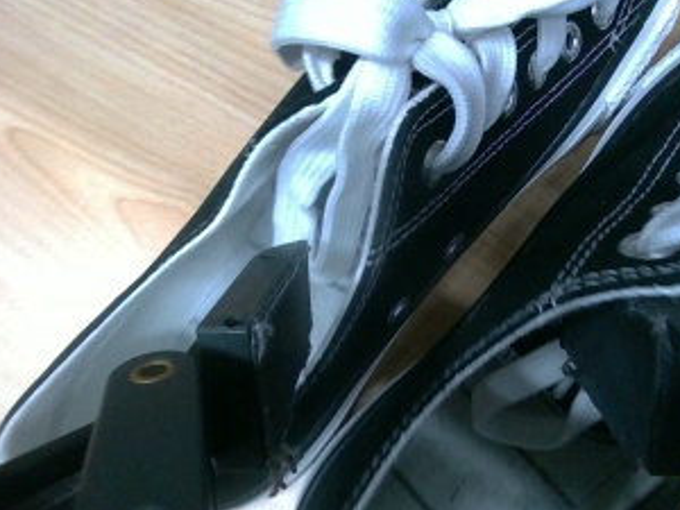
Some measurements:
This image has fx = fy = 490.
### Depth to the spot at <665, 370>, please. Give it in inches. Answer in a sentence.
The camera is separated from the spot at <665, 370> by 2.5 inches.

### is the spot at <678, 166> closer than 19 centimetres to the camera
yes

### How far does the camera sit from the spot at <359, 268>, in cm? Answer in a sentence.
The spot at <359, 268> sits 9.9 centimetres from the camera.

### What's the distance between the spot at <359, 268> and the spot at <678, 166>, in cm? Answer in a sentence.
As the crow flies, the spot at <359, 268> to the spot at <678, 166> is 8.3 centimetres.

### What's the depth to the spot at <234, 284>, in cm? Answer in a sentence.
The depth of the spot at <234, 284> is 8.6 centimetres.

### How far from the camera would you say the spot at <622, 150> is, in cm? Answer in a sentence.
In this image, the depth of the spot at <622, 150> is roughly 12.6 centimetres.

